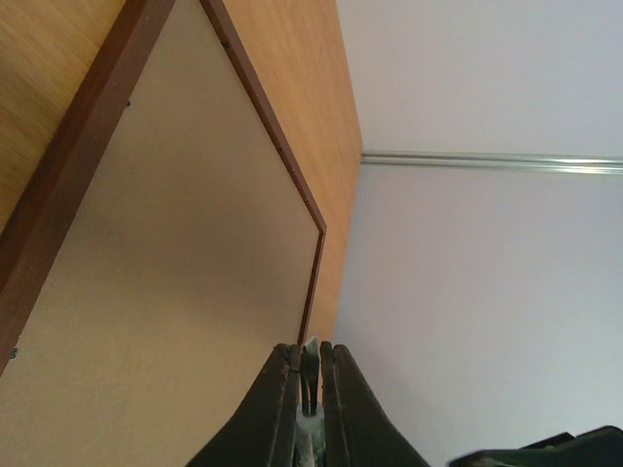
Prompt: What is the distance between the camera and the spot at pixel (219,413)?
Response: About 33.3 centimeters

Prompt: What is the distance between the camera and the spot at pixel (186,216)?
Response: About 26.3 centimeters

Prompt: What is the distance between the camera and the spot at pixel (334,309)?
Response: About 78.8 centimeters

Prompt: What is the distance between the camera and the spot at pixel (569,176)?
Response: About 85.6 centimeters

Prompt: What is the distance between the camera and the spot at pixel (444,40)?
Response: About 64.9 centimeters

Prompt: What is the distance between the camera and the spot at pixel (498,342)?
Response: About 75.7 centimeters

